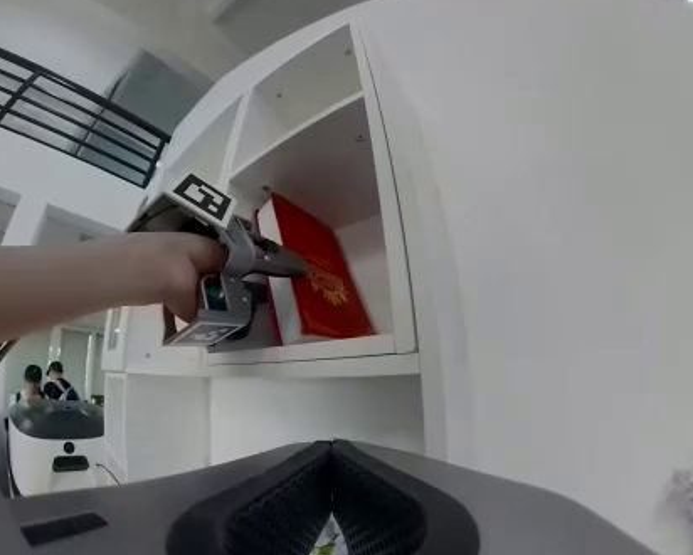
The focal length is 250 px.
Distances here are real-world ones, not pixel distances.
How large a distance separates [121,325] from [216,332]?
0.569 metres

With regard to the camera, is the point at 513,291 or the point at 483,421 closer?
the point at 483,421

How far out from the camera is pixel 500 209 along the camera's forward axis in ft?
1.297

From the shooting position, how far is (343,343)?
202 millimetres

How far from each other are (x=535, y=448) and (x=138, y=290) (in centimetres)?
50.0

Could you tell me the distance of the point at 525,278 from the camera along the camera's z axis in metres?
0.344

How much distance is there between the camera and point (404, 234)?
20.7 centimetres

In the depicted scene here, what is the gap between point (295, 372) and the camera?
217 mm

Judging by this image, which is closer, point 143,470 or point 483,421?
point 483,421

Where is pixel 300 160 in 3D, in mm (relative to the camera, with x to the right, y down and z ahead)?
(-71, -185, 385)

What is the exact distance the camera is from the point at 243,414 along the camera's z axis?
1.851 feet

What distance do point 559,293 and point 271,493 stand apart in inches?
16.77

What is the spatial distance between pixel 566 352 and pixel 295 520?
1.297 ft

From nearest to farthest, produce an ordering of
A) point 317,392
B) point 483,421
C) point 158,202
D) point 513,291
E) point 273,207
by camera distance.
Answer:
point 158,202 < point 483,421 < point 513,291 < point 273,207 < point 317,392

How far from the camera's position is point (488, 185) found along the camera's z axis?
417 millimetres

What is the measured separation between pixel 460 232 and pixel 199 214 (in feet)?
1.267

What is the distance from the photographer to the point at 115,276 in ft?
0.543

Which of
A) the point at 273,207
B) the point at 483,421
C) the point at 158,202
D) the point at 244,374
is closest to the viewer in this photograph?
the point at 158,202

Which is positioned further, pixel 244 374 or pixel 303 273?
pixel 303 273

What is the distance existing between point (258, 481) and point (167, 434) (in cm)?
72.8

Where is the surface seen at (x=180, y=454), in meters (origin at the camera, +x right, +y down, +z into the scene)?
(-0.460, 0.475, 0.519)

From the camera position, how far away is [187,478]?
5.6 cm

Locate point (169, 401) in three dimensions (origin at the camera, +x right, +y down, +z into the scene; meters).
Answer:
(-0.485, 0.323, 0.552)
